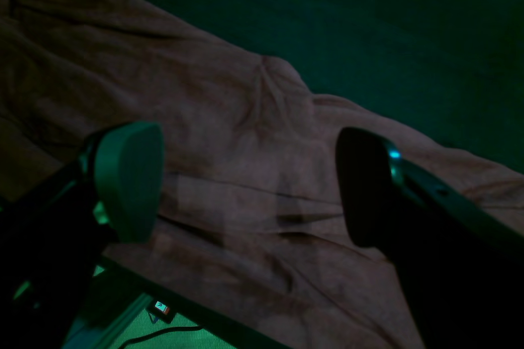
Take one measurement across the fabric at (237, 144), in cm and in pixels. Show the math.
Actual span ≈ 19.9 cm
Endpoints: (169, 288), (279, 58)
Span in pixels = √((279 − 169)² + (288 − 58)²) = 255 px
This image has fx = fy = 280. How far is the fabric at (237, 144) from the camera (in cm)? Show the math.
Distance from the camera = focal length × actual span ÷ span in pixels = 280 × 19.9 ÷ 255 = 21.9 cm
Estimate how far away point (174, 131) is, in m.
0.220
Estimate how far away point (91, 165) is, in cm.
7.0
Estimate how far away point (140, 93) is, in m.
0.223
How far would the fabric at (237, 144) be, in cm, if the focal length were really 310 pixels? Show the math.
Distance from the camera = focal length × actual span ÷ span in pixels = 310 × 19.9 ÷ 255 = 24.2 cm
